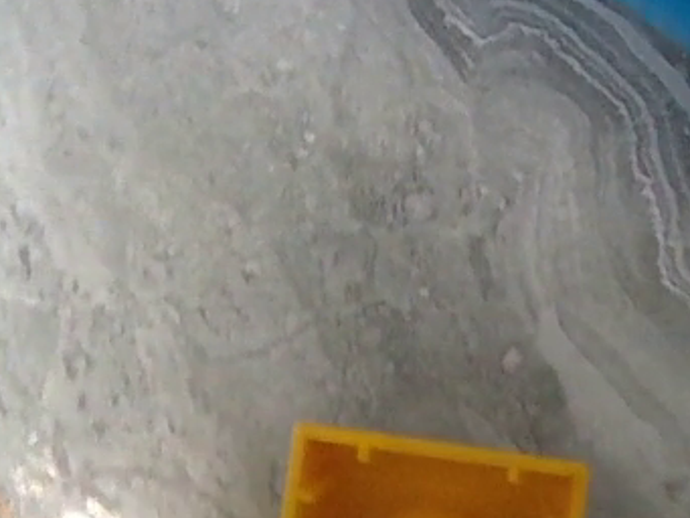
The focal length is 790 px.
how far apart the grey marbled table at pixel [92, 181] and the surface at [608, 320]
Measure in centimeters. Leave out the unit.
Answer:
7.4
Compute the depth of the surface at [608, 320] in camera coordinates. Measure in centimeters. Leave out the unit.
Answer:
10.3
How far away from the viewer does the grey marbled table at pixel [92, 181] sit? Measure in centimeters. Leave out the unit.
Answer:
11.6
